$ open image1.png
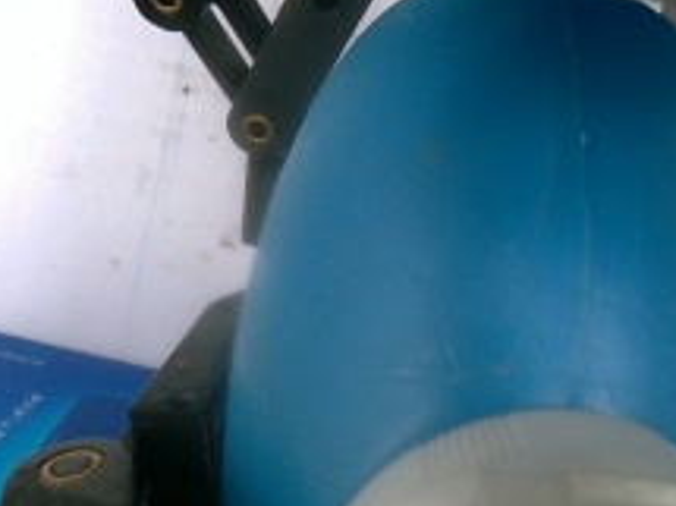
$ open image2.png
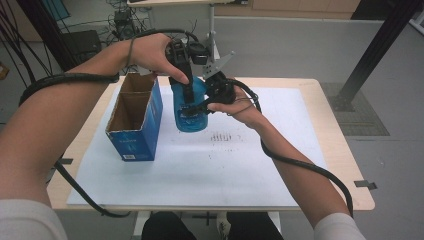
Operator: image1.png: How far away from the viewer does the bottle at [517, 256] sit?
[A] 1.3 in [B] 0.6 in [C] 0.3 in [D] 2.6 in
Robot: D
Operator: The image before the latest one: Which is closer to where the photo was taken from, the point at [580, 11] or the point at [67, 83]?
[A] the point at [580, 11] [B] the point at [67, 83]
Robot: A
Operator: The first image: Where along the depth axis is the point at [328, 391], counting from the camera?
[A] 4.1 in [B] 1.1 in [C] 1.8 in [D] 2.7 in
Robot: D
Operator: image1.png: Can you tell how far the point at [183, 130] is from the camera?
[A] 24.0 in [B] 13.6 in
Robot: B
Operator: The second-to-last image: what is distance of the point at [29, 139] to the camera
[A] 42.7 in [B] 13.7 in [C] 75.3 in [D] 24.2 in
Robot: B
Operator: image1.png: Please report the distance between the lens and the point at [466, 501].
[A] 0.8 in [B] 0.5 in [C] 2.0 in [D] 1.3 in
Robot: C
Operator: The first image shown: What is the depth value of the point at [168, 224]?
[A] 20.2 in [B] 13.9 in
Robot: B
